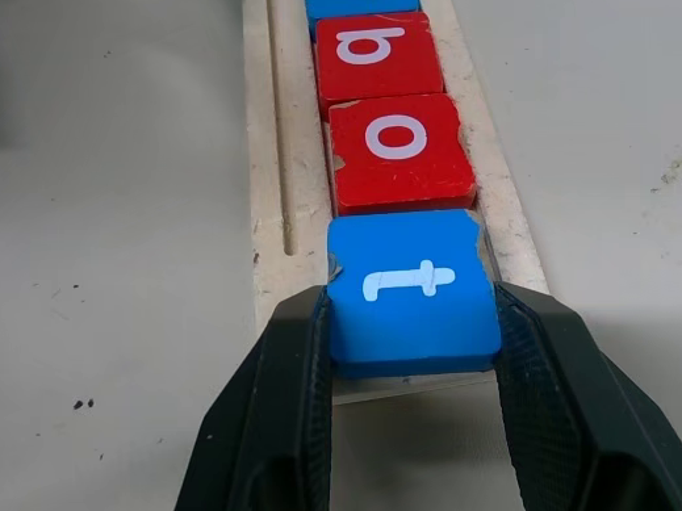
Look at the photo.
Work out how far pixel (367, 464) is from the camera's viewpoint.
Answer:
3.9 inches
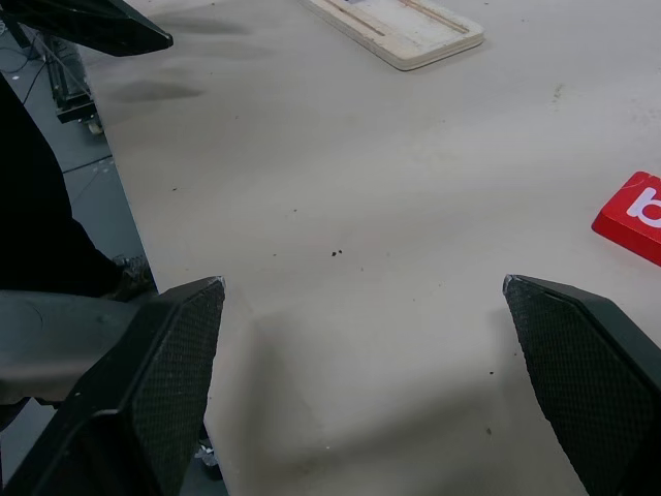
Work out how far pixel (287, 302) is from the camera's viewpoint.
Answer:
5.2 inches
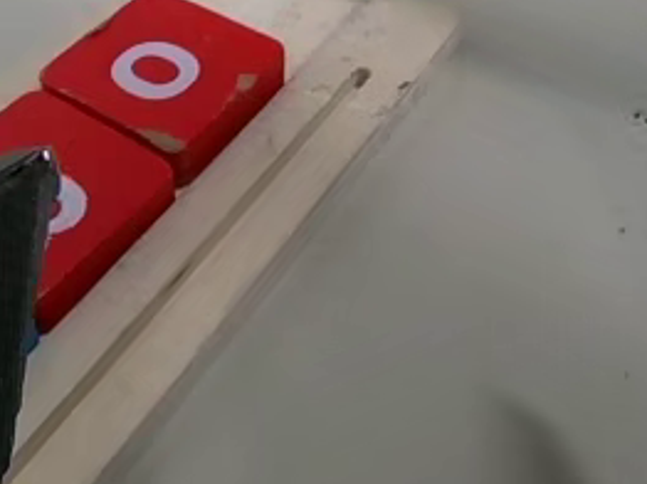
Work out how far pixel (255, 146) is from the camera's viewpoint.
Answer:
6.6 inches
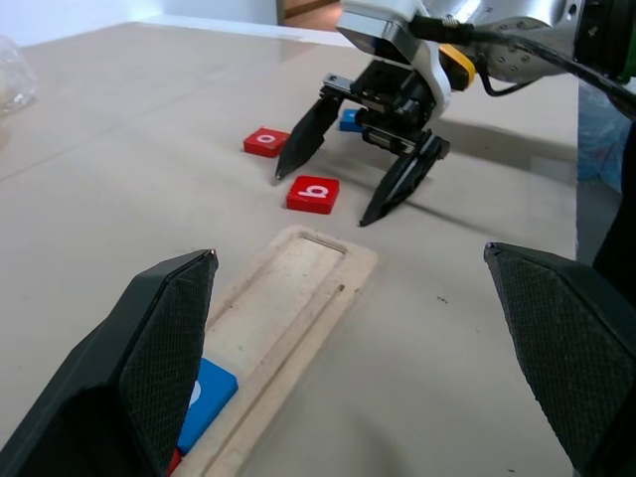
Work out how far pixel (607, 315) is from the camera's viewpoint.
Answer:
2.5 inches
